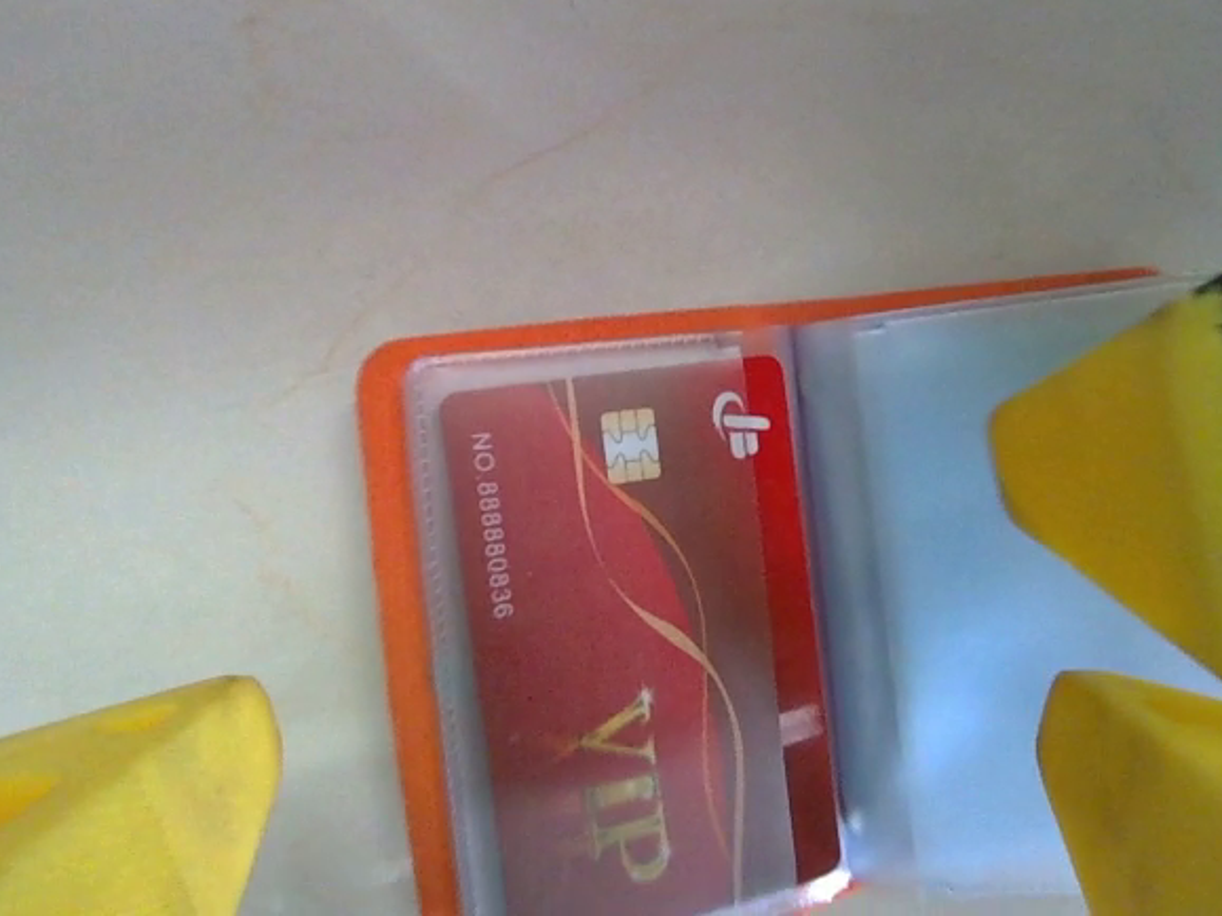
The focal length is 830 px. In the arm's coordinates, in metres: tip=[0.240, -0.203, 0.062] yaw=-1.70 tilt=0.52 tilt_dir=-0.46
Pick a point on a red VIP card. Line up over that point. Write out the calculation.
Red VIP card: at (600, 684)
Spot straight below the gripper: (618, 648)
Error right in the picture ≈ -0.002 m
Error up in the picture ≈ -0.005 m
Picture right, in the arm's axes = (cos(yaw), sin(yaw)) = (cos(-1.70), sin(-1.70)) = (-0.129, -0.992)
Picture up, in the arm's axes = (-sin(yaw), cos(yaw)) = (0.992, -0.129)
Move = error right · picture right + error up · picture up = -0.002 · (-0.129, -0.992) + (-0.005) · (0.992, -0.129) = (-0.005, 0.003) m
Target = tip + move = (0.240, -0.203) + (-0.005, 0.003) = (0.235, -0.200) m
Length of the move = √((-0.005)² + 0.003²) = 0.006 m
Already lined up (within 0.02 m)? 0.006 < 0.02, so yes
